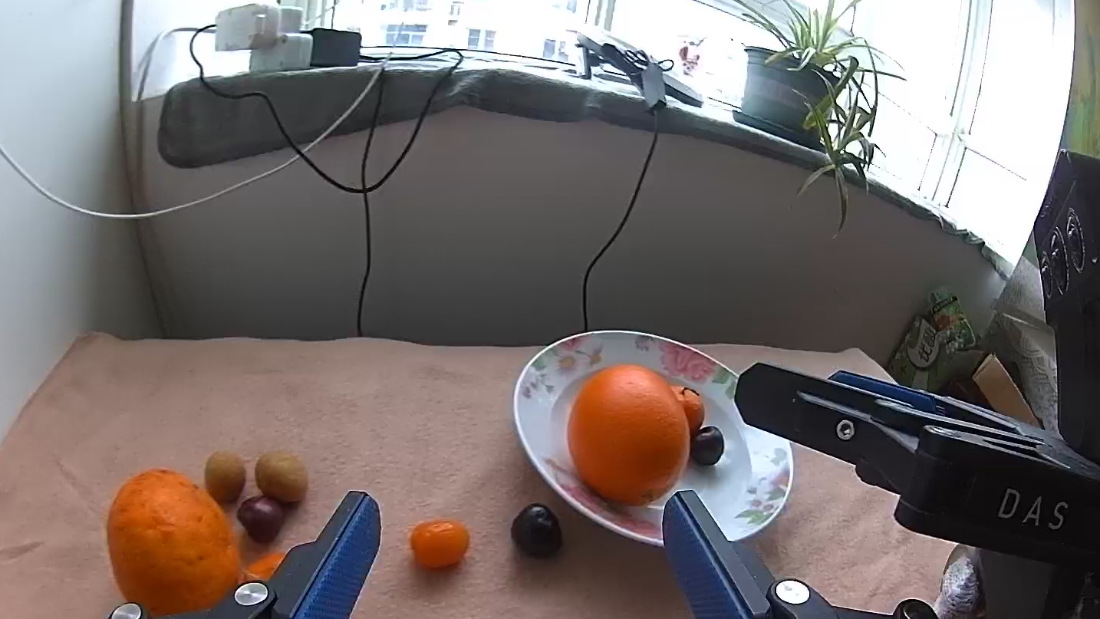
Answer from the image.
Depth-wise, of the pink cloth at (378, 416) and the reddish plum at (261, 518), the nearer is the reddish plum.
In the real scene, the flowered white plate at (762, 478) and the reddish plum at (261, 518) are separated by 10.9 inches, point to point.
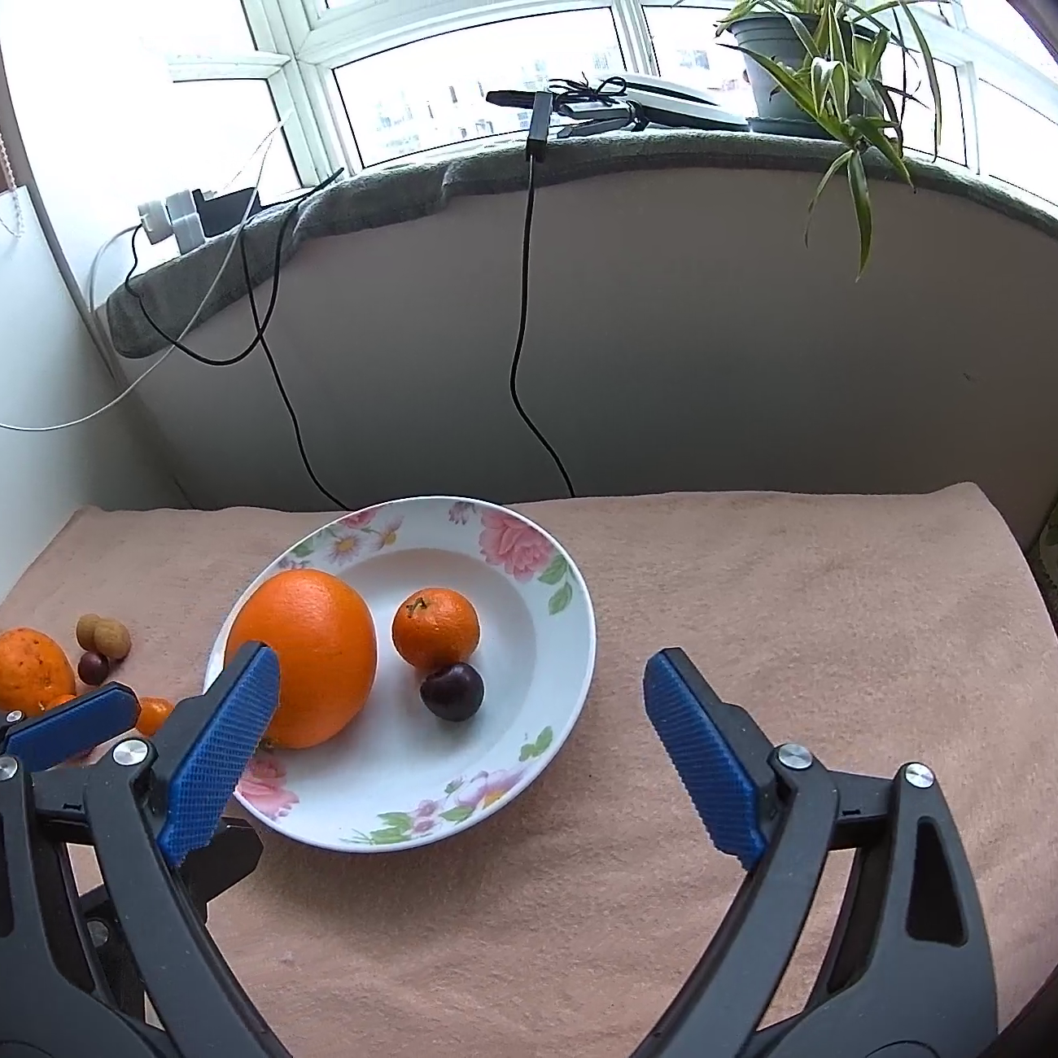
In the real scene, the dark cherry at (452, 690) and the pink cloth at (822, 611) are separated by 6.8 inches, point to point.
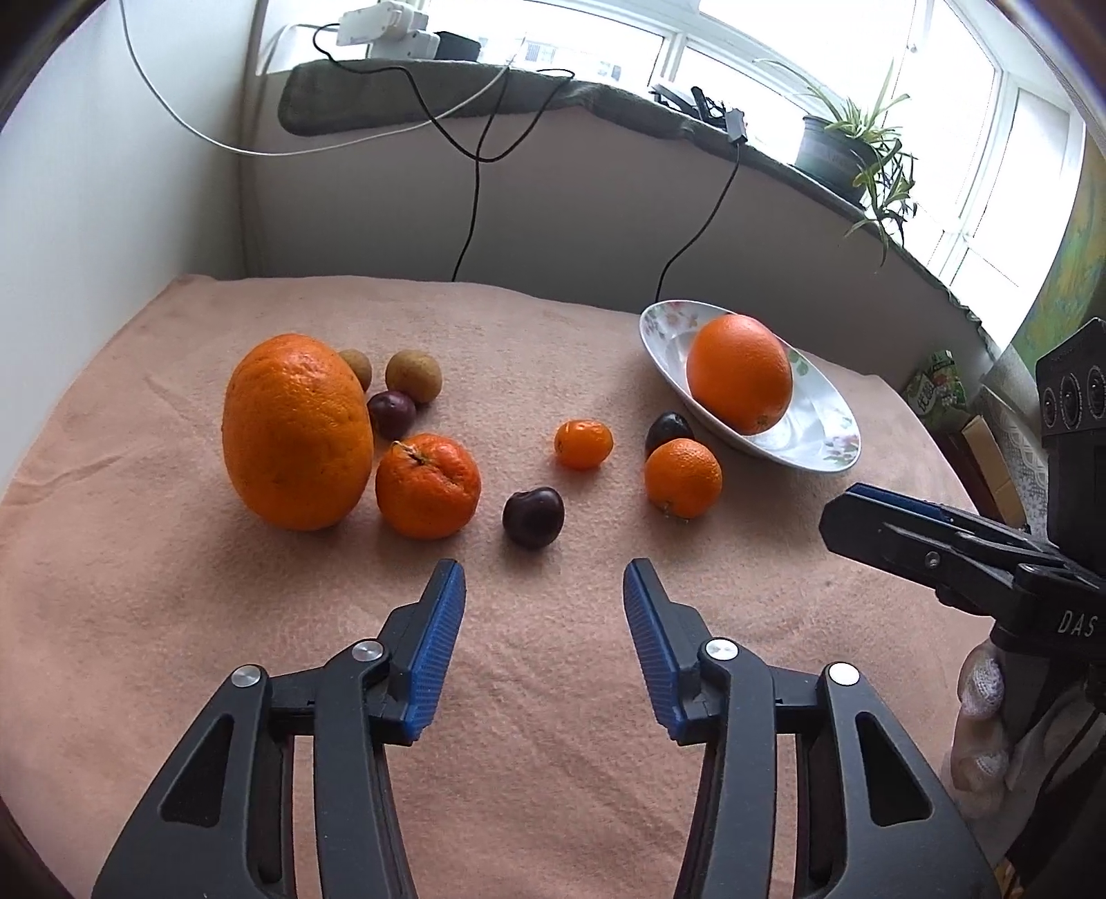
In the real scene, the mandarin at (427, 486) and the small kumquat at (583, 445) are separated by 3.0 inches, point to point.
